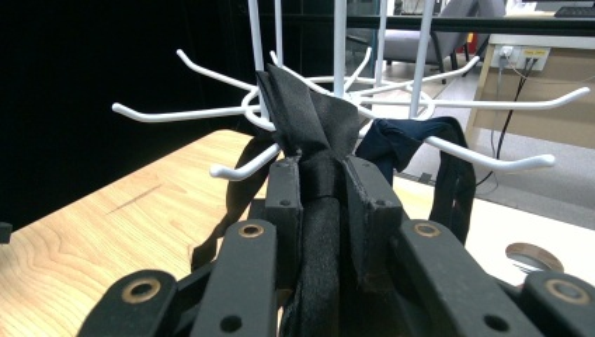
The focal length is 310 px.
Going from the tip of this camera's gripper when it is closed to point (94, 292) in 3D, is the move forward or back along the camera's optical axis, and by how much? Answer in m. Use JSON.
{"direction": "forward", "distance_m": 0.195}

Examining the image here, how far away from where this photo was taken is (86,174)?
105.6 centimetres

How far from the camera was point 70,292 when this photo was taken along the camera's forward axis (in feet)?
1.014

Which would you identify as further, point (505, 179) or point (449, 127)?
point (505, 179)

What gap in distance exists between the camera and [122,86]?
1.074 meters

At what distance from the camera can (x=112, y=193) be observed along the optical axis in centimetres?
45.7

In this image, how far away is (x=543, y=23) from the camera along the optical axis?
0.766m

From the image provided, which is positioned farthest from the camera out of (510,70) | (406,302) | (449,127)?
(510,70)

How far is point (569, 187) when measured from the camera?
4.644 ft

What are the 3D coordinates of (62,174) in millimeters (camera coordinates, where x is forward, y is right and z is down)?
(993, -769, 22)

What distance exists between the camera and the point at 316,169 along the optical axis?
4.22 inches

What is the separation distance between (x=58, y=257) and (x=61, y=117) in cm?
79.6

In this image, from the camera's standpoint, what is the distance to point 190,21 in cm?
122.6

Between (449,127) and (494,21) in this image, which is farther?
(494,21)

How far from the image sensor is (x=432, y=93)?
257.5 cm

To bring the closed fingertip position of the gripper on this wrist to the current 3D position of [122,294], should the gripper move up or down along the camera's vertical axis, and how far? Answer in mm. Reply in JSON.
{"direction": "down", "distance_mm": 16}

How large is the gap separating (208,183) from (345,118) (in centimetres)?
36.9

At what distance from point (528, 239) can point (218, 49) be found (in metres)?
1.330

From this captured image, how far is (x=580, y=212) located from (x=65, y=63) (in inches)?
78.32

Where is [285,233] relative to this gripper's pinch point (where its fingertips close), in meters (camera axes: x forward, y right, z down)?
(-0.036, -0.012, 0.010)

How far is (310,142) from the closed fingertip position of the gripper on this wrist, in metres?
0.017

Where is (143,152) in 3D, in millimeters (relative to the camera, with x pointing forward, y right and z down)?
(1215, -611, -63)

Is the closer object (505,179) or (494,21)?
(494,21)

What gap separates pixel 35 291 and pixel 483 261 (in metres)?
0.465

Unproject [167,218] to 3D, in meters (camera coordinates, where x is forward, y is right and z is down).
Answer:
(0.400, -0.170, 0.066)

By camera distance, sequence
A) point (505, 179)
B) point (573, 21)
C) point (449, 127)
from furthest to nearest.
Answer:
point (505, 179), point (573, 21), point (449, 127)
